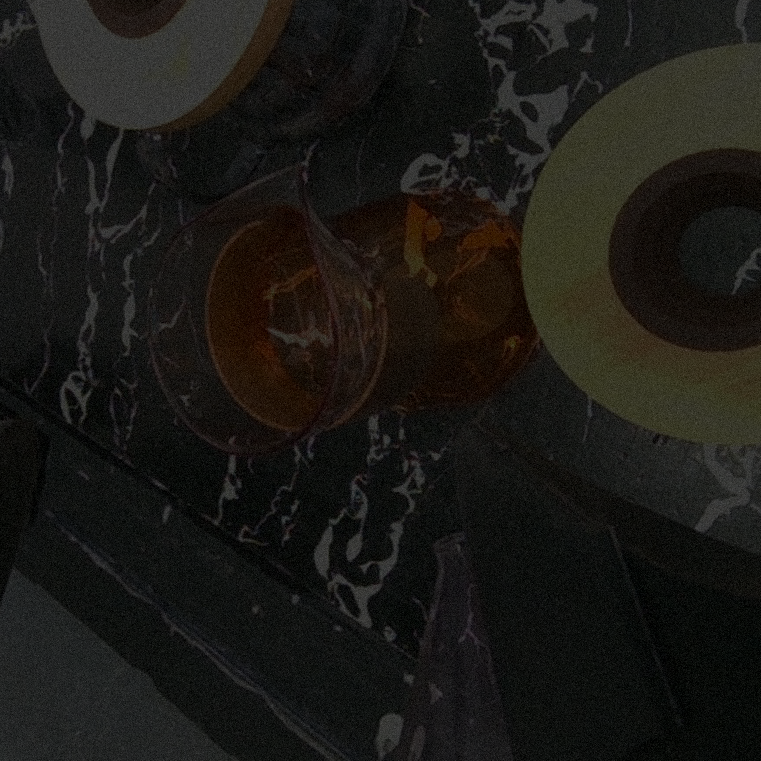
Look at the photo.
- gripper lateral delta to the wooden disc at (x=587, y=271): 111 millimetres right
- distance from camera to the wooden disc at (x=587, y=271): 252 millimetres
